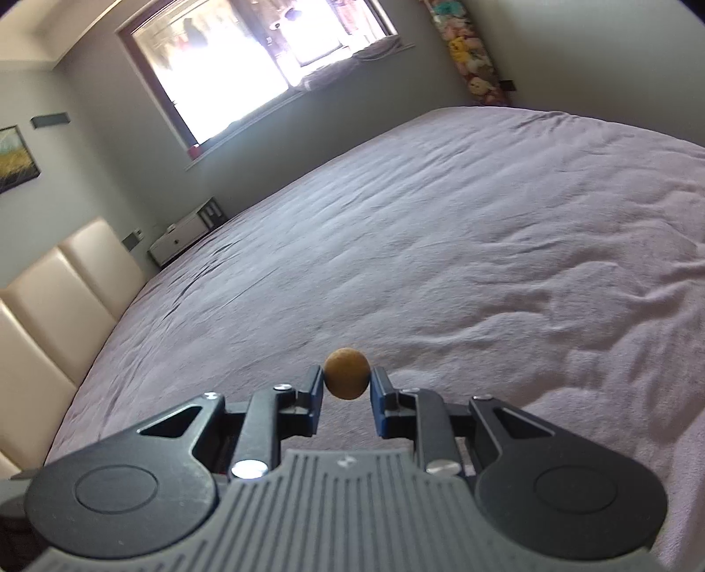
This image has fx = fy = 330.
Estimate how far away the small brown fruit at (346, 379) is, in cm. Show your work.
Actual size ≈ 2.3 cm
Edge pixels: (346, 348), (346, 400)
Size in pixels = 400 - 348 = 52 px
Depth = focal length * actual size / size in pixels = 330 * 2.3 / 52 = 14.6 cm
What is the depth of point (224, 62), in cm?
202.7
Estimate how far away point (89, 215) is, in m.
1.52
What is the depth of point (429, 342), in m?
0.36
